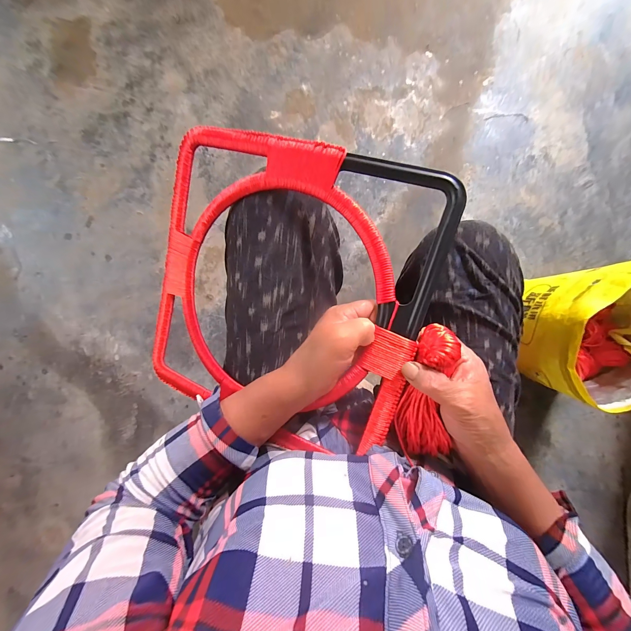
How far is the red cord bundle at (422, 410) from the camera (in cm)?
26.8
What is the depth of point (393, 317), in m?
0.30
